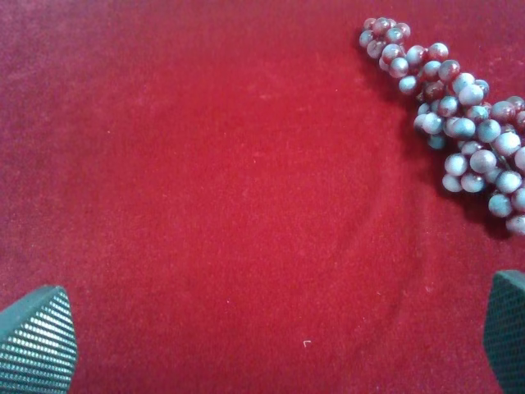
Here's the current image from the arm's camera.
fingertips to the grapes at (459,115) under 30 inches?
Yes

